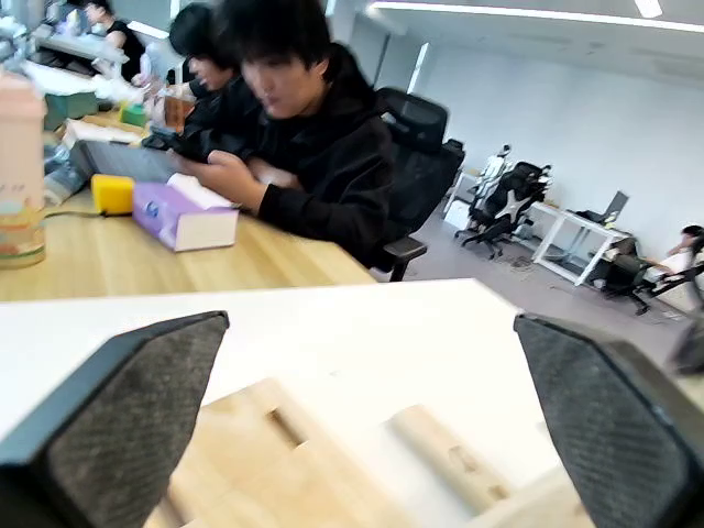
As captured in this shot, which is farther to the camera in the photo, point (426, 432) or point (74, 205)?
point (74, 205)

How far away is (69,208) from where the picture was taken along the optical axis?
486mm

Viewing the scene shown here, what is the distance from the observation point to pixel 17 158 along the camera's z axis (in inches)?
12.29

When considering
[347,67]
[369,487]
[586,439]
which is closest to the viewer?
[586,439]

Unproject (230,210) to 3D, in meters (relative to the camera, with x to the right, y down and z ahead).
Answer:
(-0.212, -0.127, 0.535)

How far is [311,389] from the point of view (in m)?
0.333

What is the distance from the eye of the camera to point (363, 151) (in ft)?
2.421

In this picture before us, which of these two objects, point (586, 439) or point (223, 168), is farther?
point (223, 168)

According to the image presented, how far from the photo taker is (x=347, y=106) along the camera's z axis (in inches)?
28.65

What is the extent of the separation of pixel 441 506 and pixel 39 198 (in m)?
0.497

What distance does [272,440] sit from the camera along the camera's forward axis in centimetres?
24.9

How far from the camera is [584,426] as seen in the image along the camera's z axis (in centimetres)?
6.5

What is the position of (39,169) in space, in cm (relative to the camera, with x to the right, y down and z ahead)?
(-33.3, -12.3, 34.0)

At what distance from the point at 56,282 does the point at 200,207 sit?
0.674ft

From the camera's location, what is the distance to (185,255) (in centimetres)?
49.1

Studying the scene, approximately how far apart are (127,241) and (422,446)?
472 mm

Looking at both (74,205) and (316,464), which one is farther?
(74,205)

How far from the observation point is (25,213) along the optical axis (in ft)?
1.113

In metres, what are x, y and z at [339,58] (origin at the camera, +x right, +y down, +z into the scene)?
(-0.049, -0.493, 0.714)

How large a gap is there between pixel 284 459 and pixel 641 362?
0.235 meters

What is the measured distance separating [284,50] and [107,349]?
27.96 inches

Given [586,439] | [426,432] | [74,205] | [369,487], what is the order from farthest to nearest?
[74,205] → [426,432] → [369,487] → [586,439]

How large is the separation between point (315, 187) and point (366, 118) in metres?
0.189
